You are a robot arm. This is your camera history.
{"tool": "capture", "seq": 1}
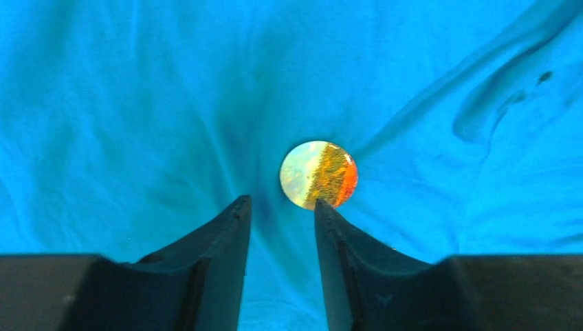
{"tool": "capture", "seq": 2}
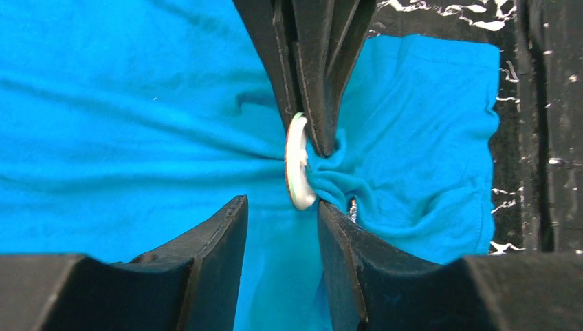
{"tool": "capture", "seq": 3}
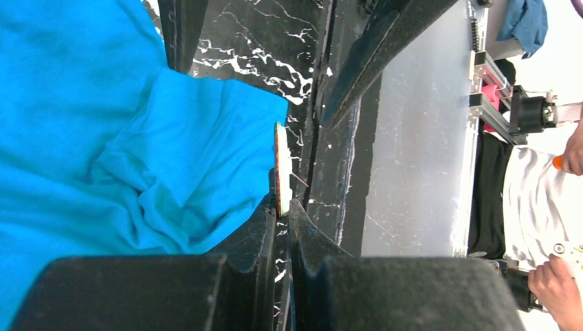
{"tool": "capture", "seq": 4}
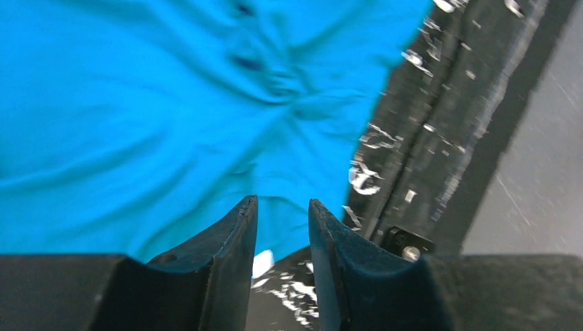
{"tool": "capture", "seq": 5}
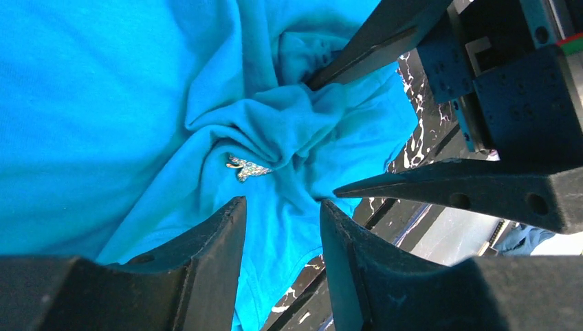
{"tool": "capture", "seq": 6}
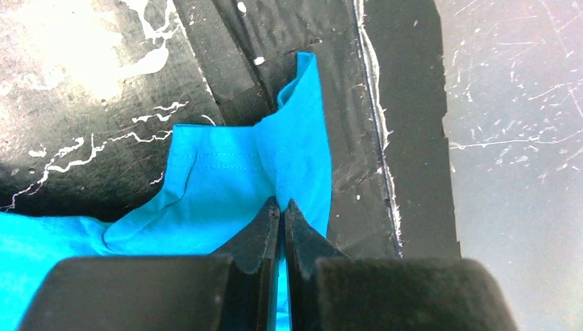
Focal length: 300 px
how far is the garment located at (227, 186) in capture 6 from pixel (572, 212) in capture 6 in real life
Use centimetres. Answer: 37.7
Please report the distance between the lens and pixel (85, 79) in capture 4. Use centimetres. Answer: 22.2
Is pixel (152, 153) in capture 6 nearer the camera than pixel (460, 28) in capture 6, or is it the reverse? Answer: pixel (152, 153) in capture 6
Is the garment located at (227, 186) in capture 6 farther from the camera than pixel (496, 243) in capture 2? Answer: no
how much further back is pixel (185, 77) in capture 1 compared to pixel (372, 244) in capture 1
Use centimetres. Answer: 6.4
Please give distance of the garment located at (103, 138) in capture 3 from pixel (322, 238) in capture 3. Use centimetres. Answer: 20.0
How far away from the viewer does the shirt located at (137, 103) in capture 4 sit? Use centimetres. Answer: 23.4
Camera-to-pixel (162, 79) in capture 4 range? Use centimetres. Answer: 23.6
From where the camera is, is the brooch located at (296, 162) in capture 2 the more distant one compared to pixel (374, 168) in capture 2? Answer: no
